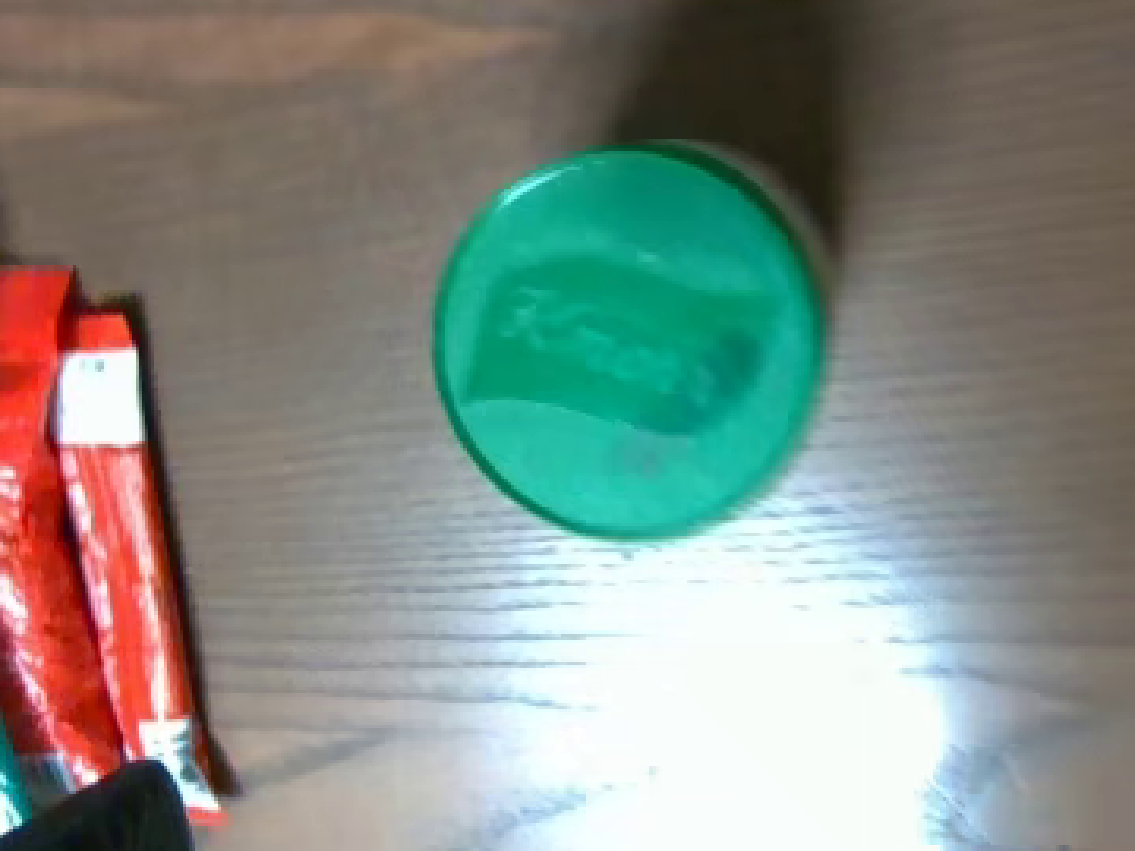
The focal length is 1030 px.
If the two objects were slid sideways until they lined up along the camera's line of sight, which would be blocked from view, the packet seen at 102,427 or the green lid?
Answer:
the packet
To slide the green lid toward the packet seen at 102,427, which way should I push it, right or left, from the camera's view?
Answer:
left
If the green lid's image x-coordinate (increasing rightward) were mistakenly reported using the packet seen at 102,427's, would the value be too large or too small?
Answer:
too small
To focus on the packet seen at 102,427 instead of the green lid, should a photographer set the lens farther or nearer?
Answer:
farther
